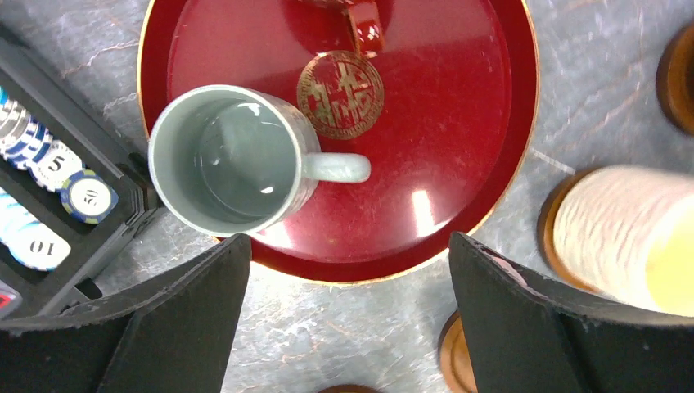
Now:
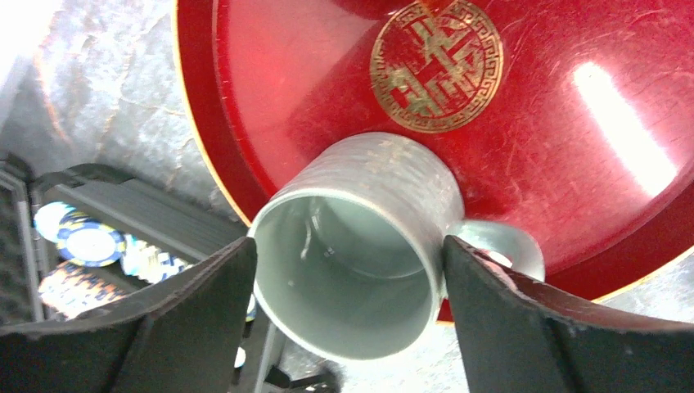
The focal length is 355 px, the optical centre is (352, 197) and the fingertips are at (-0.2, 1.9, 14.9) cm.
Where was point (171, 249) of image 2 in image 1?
[51, 123]
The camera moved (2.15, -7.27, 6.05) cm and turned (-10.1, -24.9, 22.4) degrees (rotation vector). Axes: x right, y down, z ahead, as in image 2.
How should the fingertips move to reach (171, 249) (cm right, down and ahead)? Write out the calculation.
In image 1: (51, 123)
Lens distortion: small
Corrected for the turn = (51, 123) rotated by (10.1, 24.9, -22.4) degrees = (234, 152)
Parallax in y = 152 - 249 = -97 px
Pixels from centre = 152 - 197 = -45 px
Depth = (focal length * move down - pixels from centre * move ahead) / parallax = (355 * (-7.27) - (-45) * 6.05) / (-97) = (-2580.85 - (-272.25)) / (-97) = -2308.6 / (-97) = 23.8 cm
Right of the camera: about -12.3 cm
Down from the camera: about 3.5 cm
From the fingertips = (right, down, depth) - fingertips = (-12.3, 3.5, 23.8) - (-0.2, 1.9, 14.9) = (-12.1, 1.6, 8.9) cm
Between the fingers? no
